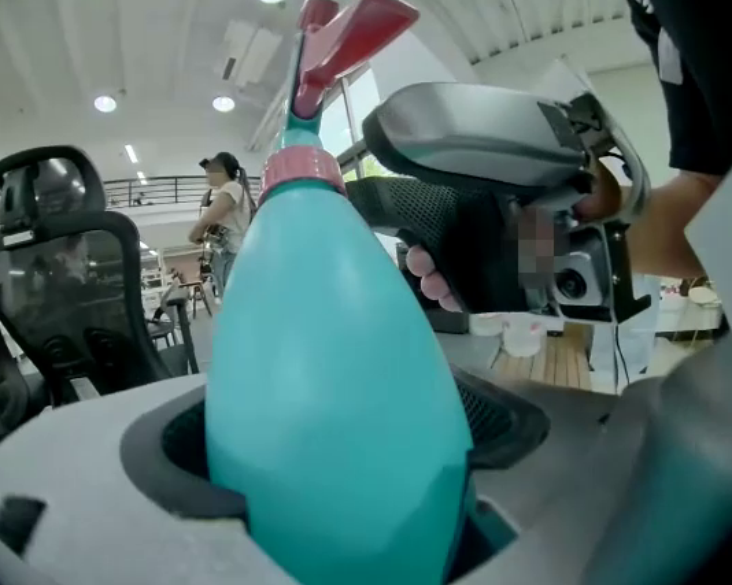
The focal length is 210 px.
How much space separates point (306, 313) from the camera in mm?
64

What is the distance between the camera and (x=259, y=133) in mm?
4256

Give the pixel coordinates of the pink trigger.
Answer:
[352,32]

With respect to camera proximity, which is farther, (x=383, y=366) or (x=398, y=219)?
(x=398, y=219)

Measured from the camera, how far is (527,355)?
4.411 ft

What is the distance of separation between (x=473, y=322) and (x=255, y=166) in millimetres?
6624

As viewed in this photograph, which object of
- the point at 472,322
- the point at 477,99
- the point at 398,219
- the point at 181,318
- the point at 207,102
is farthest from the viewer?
the point at 207,102

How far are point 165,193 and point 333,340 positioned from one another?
21.807ft

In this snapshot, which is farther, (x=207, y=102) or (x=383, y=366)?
(x=207, y=102)

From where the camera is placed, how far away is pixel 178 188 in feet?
12.09

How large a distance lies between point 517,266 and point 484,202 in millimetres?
45

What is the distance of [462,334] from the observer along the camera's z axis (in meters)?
1.75

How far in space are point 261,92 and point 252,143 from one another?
1.55 metres

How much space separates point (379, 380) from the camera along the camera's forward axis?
64 millimetres

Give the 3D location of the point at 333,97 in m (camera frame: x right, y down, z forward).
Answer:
(-0.610, -4.191, 3.269)

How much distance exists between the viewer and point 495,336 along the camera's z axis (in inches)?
63.57

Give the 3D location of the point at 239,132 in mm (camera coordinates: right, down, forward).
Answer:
(-3528, -4479, 4107)

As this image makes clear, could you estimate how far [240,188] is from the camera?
96.4 cm
